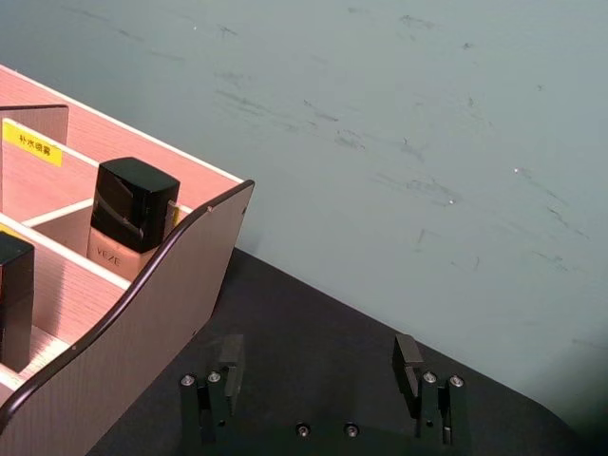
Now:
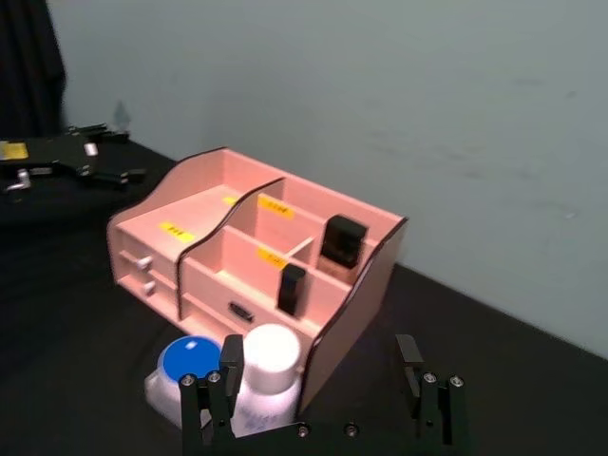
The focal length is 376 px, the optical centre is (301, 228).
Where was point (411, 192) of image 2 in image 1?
[269, 161]
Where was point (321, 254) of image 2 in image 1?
[92, 224]
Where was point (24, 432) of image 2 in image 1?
out of view
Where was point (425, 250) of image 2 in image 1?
[282, 239]
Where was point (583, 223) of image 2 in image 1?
[462, 212]
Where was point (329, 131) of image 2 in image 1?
[163, 67]
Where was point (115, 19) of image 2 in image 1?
out of view
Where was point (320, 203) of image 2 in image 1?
[123, 152]
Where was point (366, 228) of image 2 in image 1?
[178, 182]
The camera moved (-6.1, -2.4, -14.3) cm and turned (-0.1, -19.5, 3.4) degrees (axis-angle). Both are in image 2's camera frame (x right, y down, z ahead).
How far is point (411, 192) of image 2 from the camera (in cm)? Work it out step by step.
Same point in image 1: (269, 161)
Lens distortion: small
With the camera's turn undone = (269, 161) rotated by (0.1, 19.5, -3.4) degrees = (395, 157)
Parallax in y = 157 - 192 = -35 px
Pixels from centre = 157 - 228 = -71 px
Depth = (focal length × move down - pixels from centre × move ahead) / parallax = (376 × (-2.4) - (-71) × (-14.3)) / (-35) = (-902.4 - 1015.3) / (-35) = -1917.7 / (-35) = 54.8 cm
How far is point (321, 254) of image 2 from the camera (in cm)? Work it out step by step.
Same point in image 1: (92, 224)
Lens distortion: small
With the camera's turn undone = (92, 224) rotated by (0.1, 19.5, -3.4) degrees = (238, 231)
Parallax in x = 238 - 321 = -83 px
Pixels from centre = 238 - 301 = -63 px
Depth = (focal length × move right - pixels from centre × move ahead) / parallax = (376 × (-6.1) - (-63) × (-14.3)) / (-83) = (-2293.6 - 900.9) / (-83) = -3194.5 / (-83) = 38.5 cm
